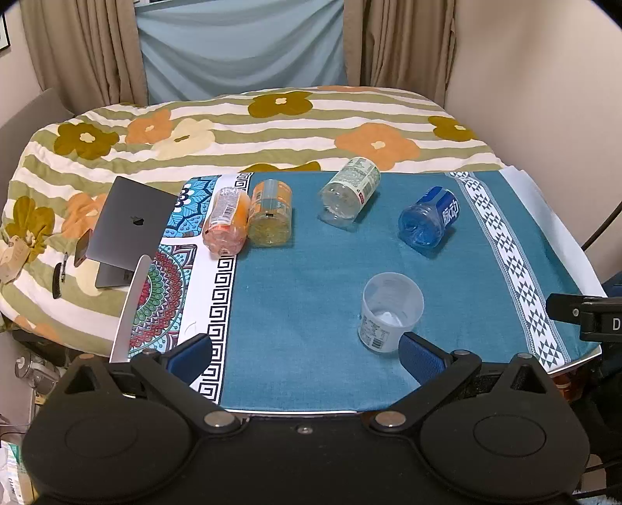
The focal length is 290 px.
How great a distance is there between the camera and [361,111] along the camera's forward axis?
3.297 ft

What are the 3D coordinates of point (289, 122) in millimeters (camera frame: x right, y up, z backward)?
(-60, 538, -965)

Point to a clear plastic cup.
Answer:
(388, 310)

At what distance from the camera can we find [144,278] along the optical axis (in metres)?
0.35

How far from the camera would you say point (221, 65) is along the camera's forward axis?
1245mm

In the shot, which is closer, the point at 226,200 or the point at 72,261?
the point at 226,200

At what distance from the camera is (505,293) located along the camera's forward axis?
34.5 centimetres

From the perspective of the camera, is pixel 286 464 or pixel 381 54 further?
pixel 381 54

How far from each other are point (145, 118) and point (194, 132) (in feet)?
1.24

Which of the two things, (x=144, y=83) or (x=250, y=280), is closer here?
(x=250, y=280)

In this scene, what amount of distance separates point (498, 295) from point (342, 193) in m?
0.27

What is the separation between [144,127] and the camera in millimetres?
1026

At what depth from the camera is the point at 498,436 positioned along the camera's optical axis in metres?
0.05

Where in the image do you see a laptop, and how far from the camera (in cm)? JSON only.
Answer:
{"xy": [128, 229], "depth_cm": 60.8}

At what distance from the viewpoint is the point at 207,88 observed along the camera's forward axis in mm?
1348

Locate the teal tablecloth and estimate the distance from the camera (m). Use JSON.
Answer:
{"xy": [311, 295], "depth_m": 0.358}

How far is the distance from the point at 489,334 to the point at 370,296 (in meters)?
0.18

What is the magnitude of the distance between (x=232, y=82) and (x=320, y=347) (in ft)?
5.21

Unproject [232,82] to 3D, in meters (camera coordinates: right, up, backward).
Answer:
(-0.407, 1.043, -1.345)

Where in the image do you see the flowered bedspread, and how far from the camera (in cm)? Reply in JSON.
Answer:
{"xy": [271, 128], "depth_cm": 94.5}

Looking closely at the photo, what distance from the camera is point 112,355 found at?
26.9 centimetres
